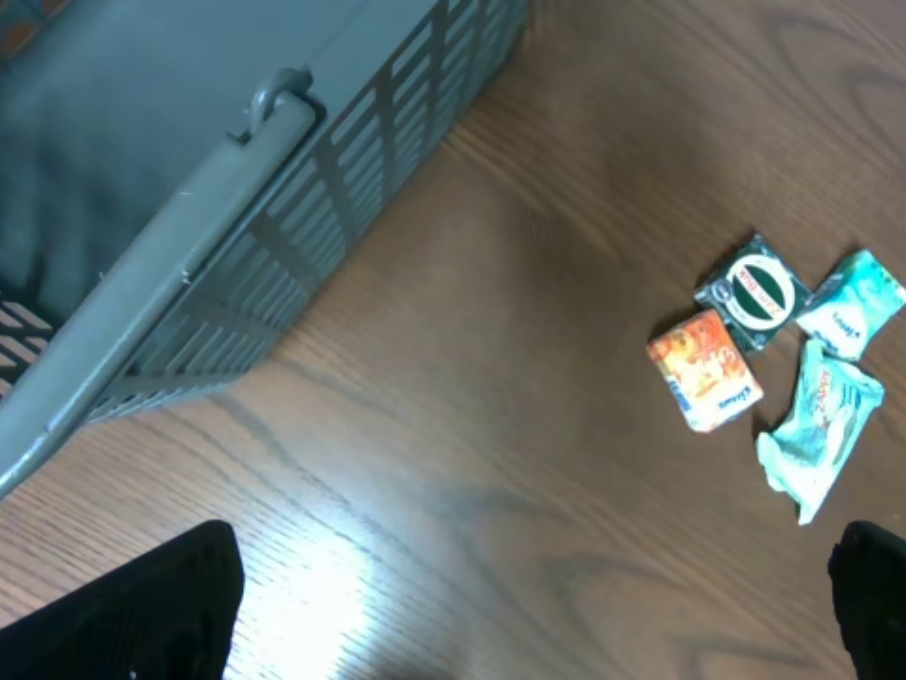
range to the basket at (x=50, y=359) from gripper tips: 4.9 inches
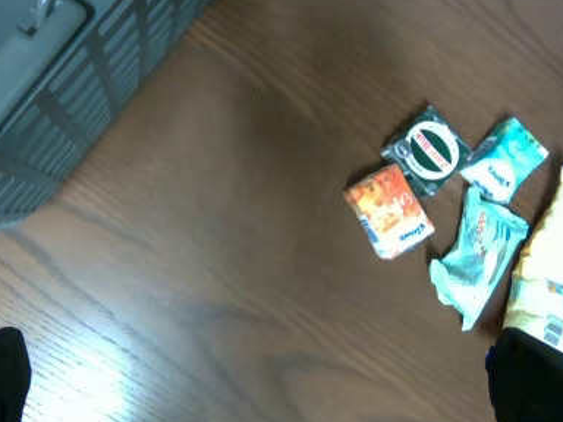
range to the package at (x=383, y=201) from gripper tips: 14.0 inches
